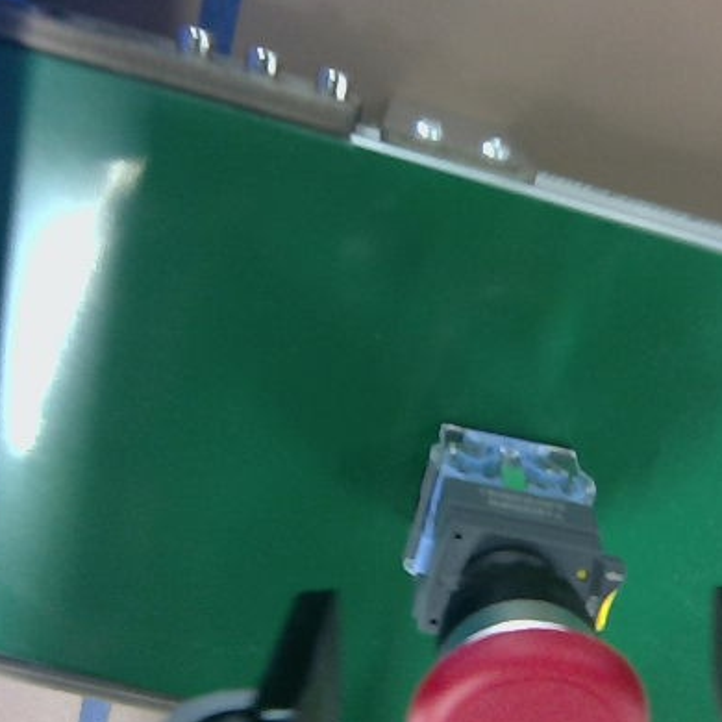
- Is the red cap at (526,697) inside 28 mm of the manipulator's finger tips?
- Yes
